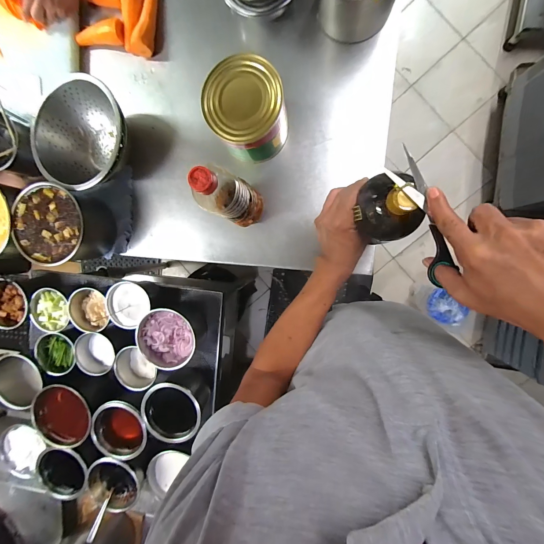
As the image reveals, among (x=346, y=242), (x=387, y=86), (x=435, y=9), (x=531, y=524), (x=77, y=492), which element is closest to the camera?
(x=531, y=524)

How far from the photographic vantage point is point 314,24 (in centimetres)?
56.8

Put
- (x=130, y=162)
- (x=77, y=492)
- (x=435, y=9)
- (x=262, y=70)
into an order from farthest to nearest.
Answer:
(x=435, y=9)
(x=77, y=492)
(x=130, y=162)
(x=262, y=70)

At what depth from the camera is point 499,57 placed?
4.061 ft

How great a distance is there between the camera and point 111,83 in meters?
0.627

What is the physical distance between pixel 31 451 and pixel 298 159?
1121 millimetres

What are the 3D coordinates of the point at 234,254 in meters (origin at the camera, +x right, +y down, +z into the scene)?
(-0.093, -0.044, 0.655)

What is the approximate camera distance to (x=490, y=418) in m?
0.225

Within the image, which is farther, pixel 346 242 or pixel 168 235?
pixel 168 235

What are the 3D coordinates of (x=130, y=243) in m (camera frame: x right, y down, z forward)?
(-0.360, -0.073, 0.672)

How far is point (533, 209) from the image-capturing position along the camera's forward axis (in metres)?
1.053

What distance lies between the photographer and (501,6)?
120.6 cm

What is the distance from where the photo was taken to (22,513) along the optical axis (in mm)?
969

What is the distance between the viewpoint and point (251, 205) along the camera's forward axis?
0.506 m

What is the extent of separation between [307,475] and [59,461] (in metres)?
0.899

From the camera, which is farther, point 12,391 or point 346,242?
point 12,391

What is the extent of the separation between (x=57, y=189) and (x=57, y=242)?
0.113 m

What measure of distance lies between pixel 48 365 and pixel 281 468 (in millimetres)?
844

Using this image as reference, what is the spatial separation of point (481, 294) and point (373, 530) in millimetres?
220

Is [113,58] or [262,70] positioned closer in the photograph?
[262,70]

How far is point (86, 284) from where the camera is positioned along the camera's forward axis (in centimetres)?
79.9

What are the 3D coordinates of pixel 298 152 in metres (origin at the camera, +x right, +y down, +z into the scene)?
(0.059, -0.267, 0.592)

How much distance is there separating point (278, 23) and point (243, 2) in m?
0.114
